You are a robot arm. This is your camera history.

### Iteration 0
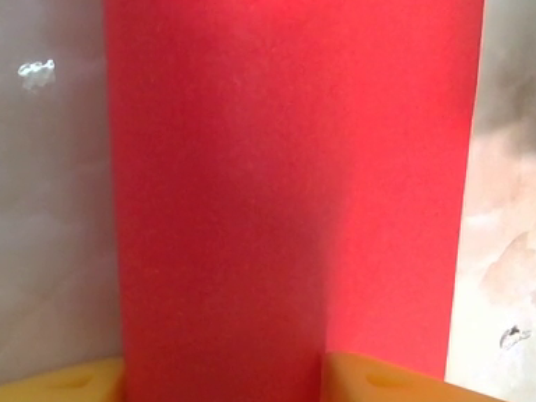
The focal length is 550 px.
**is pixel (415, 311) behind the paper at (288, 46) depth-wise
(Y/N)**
Y.

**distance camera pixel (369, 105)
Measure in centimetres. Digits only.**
9.5

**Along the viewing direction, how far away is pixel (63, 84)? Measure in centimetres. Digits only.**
7.4

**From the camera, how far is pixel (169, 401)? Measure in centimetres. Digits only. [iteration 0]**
8.1


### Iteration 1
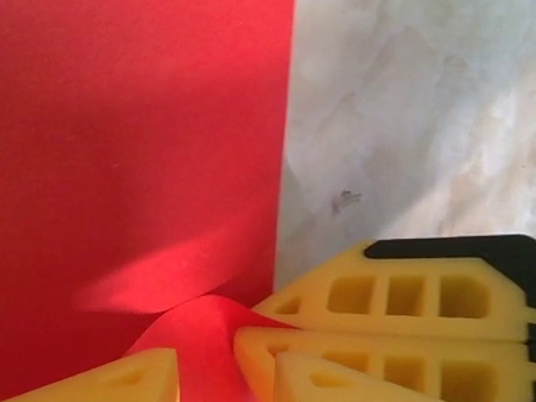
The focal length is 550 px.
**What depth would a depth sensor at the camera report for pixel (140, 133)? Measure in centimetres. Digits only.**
10.1

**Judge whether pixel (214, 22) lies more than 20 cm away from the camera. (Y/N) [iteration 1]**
N.


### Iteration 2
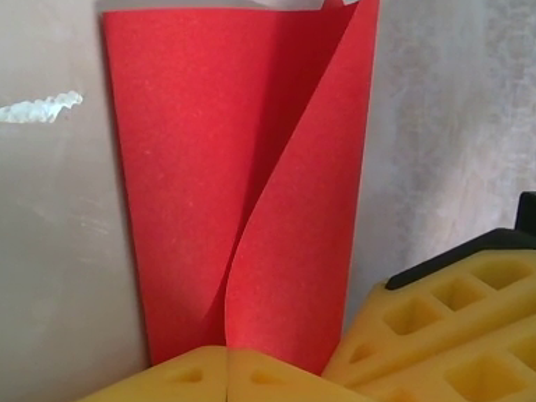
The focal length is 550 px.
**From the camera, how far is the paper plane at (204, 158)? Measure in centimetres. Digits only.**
9.1


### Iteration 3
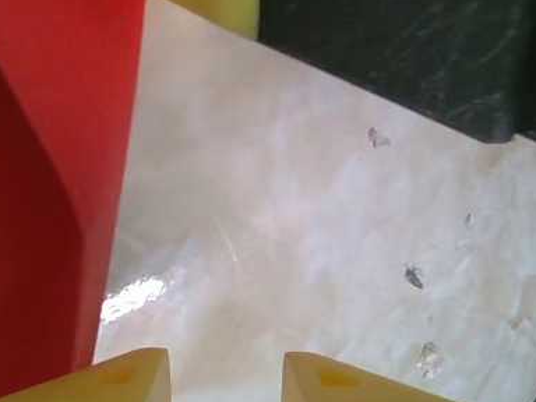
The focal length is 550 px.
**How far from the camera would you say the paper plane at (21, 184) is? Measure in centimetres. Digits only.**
8.8

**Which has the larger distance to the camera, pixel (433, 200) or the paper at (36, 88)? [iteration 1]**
pixel (433, 200)

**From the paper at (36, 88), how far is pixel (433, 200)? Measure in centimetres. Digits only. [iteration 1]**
15.9

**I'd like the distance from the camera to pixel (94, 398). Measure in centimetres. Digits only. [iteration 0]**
7.2

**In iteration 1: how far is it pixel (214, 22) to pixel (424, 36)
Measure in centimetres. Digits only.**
9.0

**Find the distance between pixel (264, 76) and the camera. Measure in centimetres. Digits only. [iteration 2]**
10.2

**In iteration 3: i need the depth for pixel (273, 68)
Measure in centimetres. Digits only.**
13.0

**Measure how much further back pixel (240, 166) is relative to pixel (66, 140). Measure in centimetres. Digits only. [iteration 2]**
2.4

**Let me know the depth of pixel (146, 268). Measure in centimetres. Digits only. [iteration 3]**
11.1

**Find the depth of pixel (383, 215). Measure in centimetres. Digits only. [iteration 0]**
10.6

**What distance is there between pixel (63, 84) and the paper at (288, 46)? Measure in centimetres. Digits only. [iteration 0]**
3.2

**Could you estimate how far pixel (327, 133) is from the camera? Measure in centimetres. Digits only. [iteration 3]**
14.9

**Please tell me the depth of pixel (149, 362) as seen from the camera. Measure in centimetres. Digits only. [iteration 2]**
9.1

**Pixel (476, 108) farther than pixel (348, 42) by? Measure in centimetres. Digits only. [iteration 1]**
7.4

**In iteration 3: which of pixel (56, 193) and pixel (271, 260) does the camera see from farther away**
pixel (271, 260)

